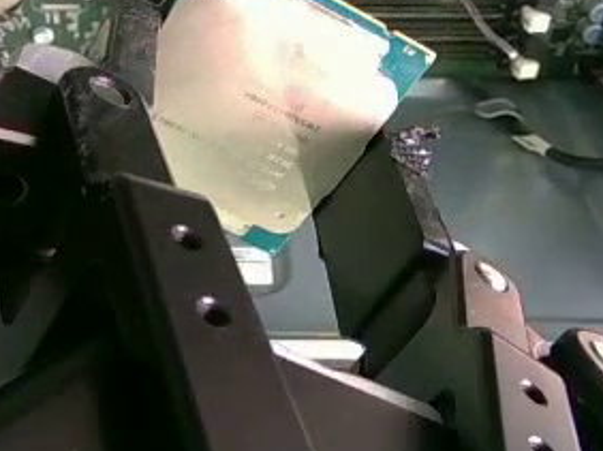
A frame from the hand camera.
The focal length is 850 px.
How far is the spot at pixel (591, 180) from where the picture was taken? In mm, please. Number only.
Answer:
310
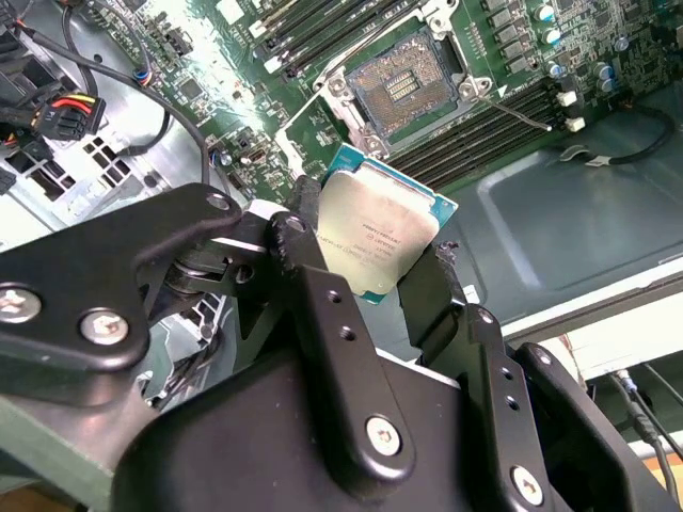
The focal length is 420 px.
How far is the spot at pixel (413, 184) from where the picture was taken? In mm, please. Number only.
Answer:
141
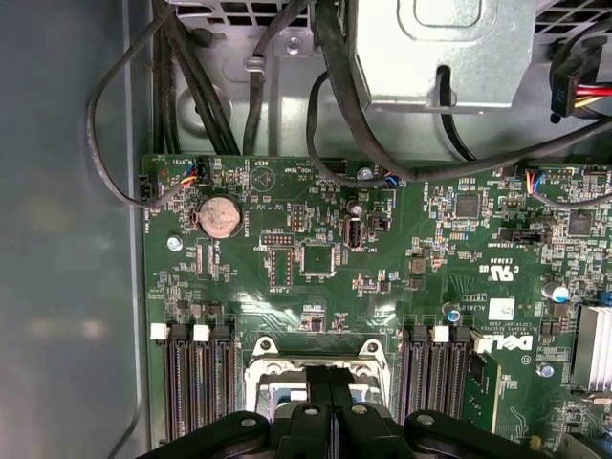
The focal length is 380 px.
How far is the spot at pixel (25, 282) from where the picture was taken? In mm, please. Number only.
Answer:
114
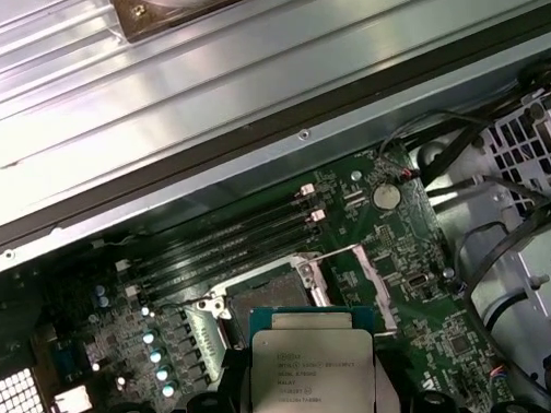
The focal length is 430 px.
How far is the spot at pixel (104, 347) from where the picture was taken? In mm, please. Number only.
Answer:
332
